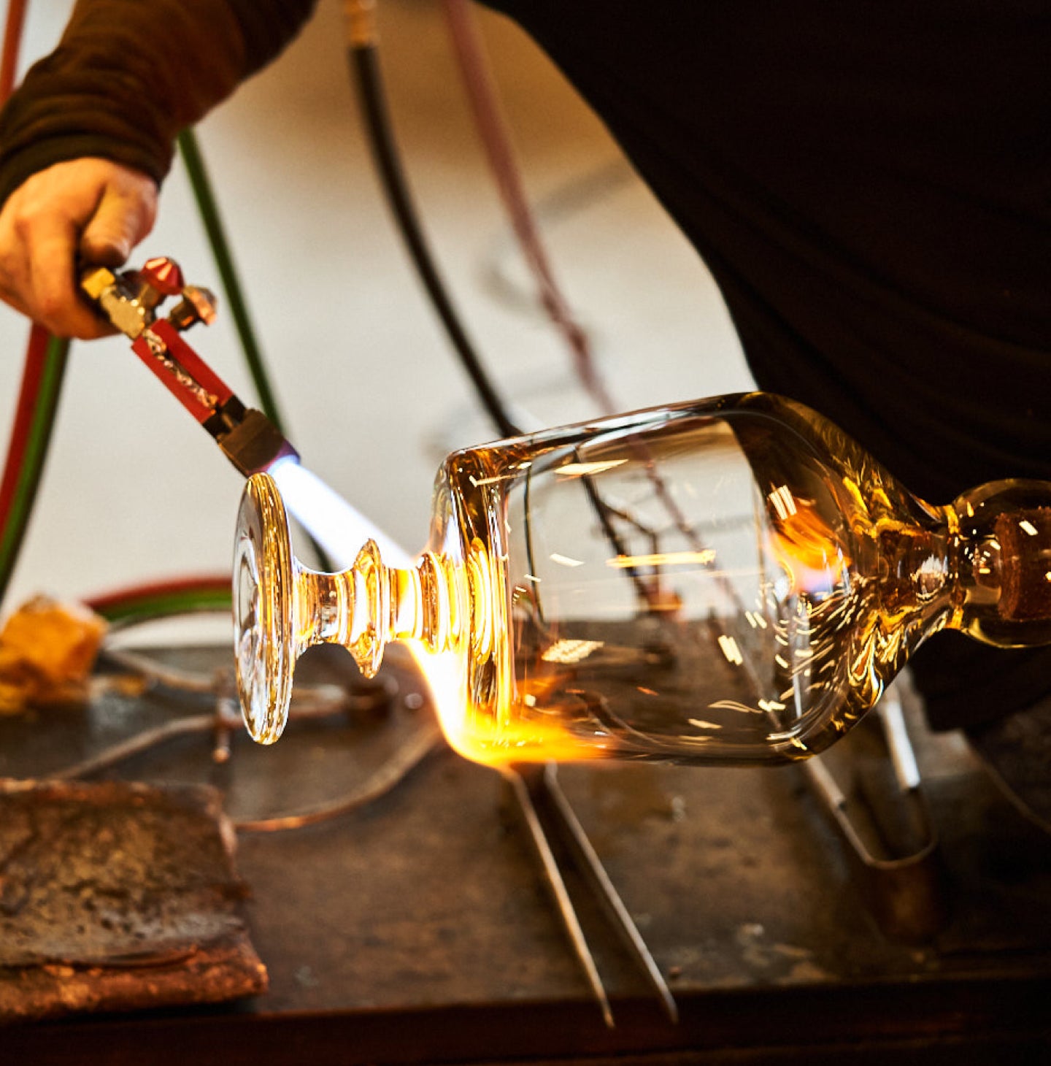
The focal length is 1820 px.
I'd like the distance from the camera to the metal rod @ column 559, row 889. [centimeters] It's about 115.3 cm away.
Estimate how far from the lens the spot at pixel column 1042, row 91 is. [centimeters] About 94.5 cm.
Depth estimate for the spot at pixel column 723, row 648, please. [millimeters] Its depth is about 879 mm.
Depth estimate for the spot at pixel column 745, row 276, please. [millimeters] About 1095 mm.
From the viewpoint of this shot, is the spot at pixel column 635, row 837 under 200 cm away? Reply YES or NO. YES
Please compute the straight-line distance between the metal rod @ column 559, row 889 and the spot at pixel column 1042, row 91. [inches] The distance is about 21.9 in.
